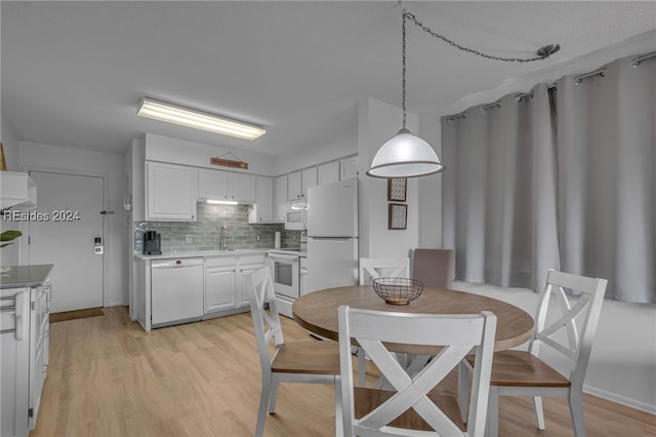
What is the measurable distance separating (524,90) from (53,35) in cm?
348

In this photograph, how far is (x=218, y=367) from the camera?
271cm

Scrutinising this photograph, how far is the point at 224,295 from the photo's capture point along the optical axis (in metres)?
4.25

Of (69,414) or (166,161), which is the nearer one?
(69,414)

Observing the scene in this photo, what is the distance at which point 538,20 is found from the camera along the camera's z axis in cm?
185

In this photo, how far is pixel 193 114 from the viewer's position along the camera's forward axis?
3031 mm

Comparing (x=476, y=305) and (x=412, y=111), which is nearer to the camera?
(x=476, y=305)

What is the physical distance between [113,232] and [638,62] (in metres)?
6.22

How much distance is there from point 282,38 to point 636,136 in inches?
94.5

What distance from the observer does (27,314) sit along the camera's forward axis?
1768 mm

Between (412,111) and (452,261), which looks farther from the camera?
(412,111)

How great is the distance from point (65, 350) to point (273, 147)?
336 cm

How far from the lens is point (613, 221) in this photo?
6.93 ft

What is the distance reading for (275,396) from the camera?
197 cm

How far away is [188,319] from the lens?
156 inches

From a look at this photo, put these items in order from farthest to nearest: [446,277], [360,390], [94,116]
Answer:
[94,116], [446,277], [360,390]

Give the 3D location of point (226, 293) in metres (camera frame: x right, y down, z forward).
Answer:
(-1.40, 1.04, 4.26)

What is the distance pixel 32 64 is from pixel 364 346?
9.90 ft

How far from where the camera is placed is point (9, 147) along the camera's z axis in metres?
3.53

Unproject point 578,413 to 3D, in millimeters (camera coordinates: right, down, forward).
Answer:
(1134, 884, 1400)

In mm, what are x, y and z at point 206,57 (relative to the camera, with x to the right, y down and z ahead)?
(-870, -1149, 2217)

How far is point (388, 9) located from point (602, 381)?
9.50ft

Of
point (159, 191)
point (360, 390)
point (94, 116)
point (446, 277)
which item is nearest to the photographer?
point (360, 390)
